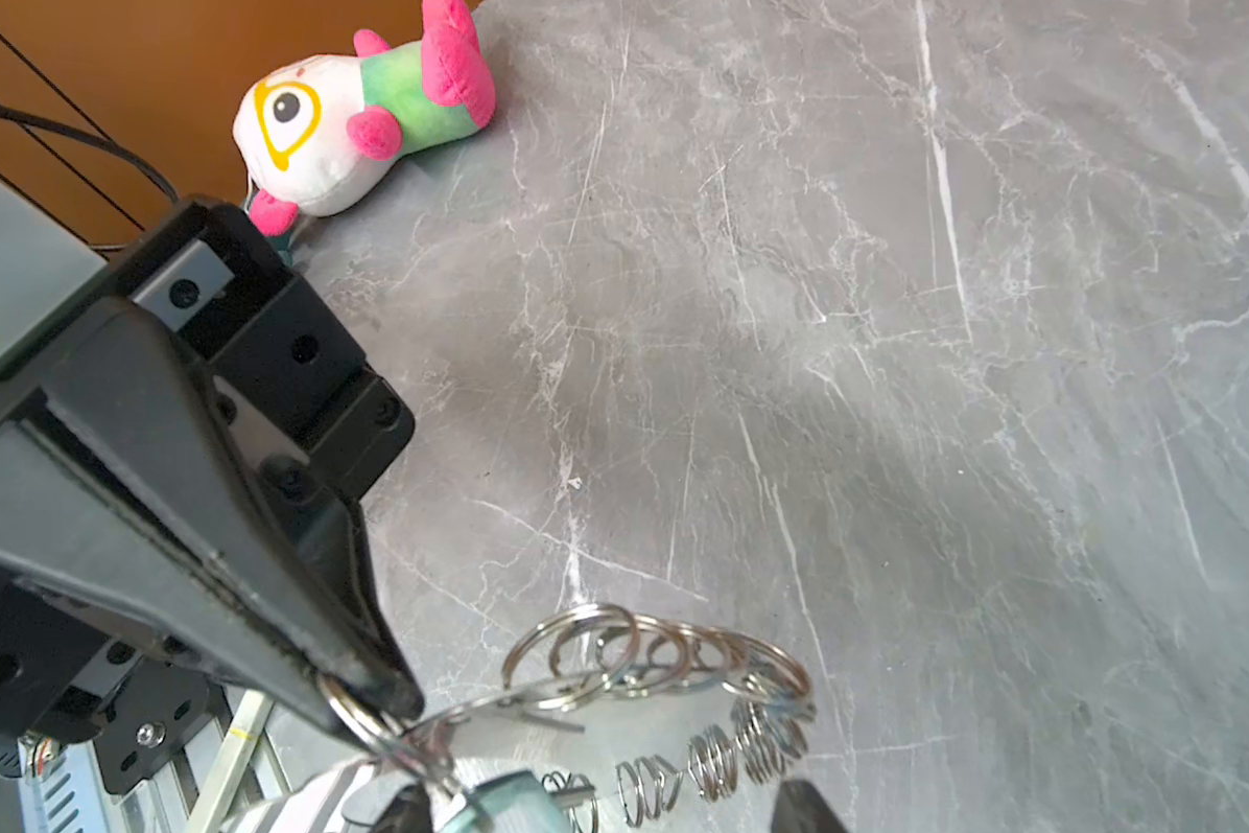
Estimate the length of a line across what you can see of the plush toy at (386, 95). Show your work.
Real span ≈ 17.8 cm
Opposite edges: (249, 175), (479, 43)
Span in pixels = sqrt((479 - 249)^2 + (175 - 43)^2) = 265 px
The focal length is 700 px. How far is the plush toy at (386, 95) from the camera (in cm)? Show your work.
Depth = focal length * real span / span in pixels = 700 * 17.8 / 265 = 47.0 cm
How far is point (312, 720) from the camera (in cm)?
9.5
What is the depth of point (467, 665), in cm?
34.2
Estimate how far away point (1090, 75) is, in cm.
38.7
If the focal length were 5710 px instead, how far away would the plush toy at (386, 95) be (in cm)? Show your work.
Depth = focal length * real span / span in pixels = 5710 * 17.8 / 265 = 383.5 cm
